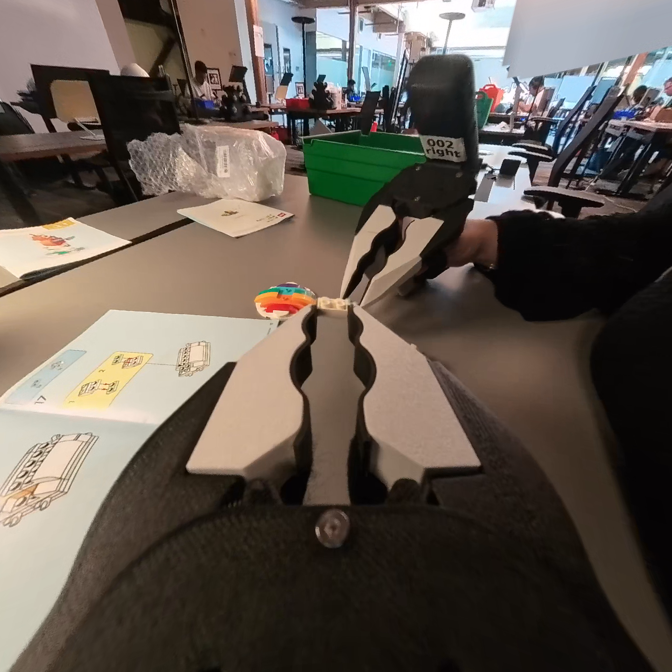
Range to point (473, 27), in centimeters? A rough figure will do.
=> About 460 cm
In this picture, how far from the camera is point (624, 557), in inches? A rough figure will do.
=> About 6 in
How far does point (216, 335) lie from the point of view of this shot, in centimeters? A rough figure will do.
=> About 26 cm
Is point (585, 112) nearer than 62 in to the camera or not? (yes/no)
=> No
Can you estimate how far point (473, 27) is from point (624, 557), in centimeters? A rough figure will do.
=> About 713 cm
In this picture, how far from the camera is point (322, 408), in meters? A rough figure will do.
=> About 0.20 m
